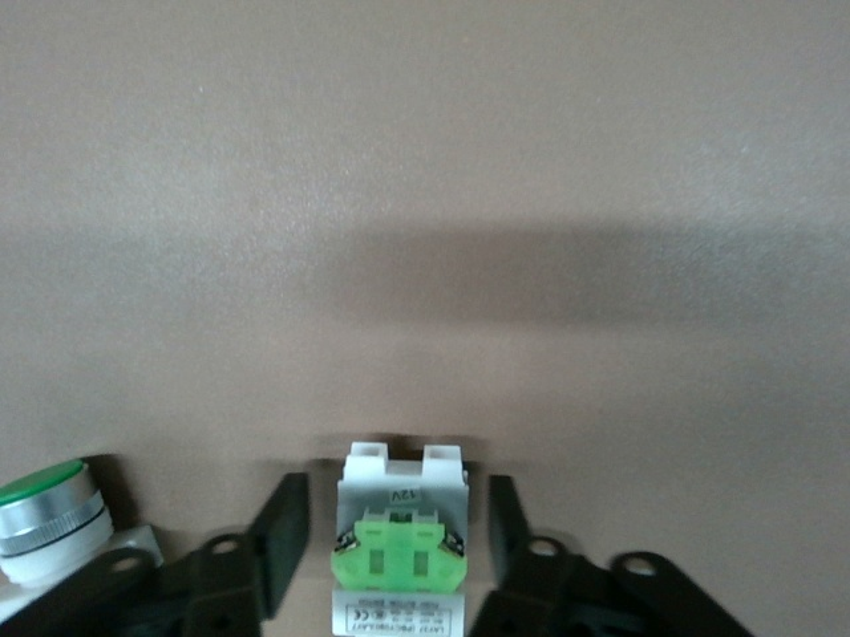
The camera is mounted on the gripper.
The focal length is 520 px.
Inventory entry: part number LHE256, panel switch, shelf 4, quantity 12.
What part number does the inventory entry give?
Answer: LHE256
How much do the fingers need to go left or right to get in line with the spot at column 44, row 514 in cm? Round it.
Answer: left 10
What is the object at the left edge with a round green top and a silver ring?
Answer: A green push button
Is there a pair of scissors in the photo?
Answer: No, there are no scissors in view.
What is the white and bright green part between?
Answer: It is between the two black gripper fingers.
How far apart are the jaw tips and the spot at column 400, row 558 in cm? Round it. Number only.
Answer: 3
